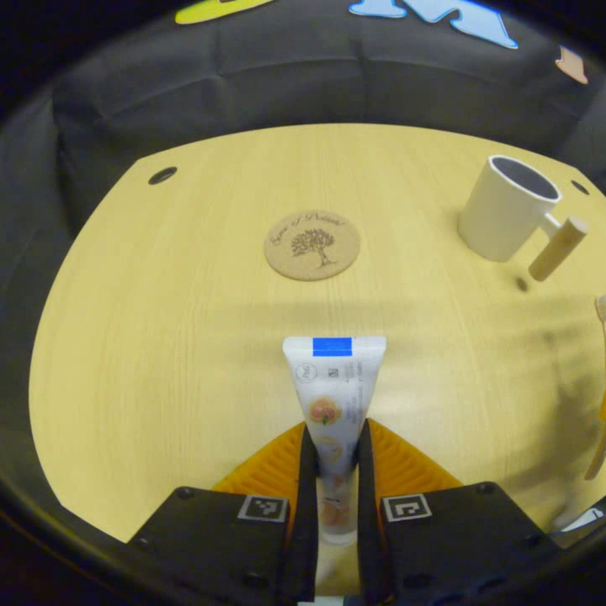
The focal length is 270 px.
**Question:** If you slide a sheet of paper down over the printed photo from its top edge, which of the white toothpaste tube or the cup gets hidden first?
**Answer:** The cup.

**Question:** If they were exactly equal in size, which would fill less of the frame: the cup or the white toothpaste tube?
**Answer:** The cup.

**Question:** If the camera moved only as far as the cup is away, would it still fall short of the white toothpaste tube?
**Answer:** No.

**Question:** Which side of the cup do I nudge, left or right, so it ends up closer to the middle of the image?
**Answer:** Right.

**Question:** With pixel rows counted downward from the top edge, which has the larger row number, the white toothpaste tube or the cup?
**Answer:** The white toothpaste tube.

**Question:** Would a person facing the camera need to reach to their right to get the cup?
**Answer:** No.

